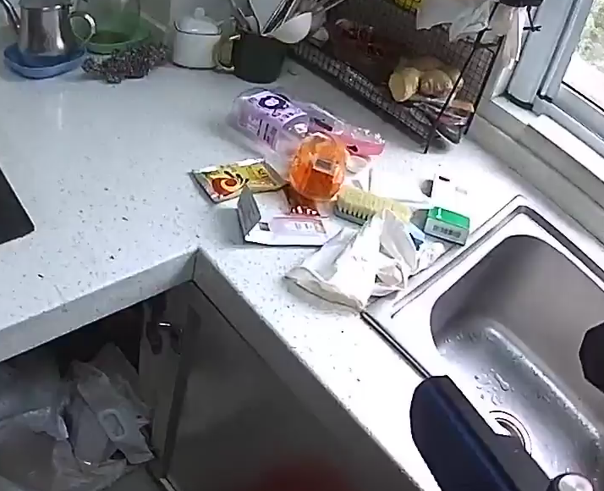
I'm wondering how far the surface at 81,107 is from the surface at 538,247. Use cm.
69.4cm
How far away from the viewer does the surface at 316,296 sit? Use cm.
51.5cm
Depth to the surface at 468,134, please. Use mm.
872mm
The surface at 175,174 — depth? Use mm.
593mm
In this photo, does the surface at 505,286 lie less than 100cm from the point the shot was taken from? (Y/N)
Y
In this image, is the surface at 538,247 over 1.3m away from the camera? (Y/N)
N
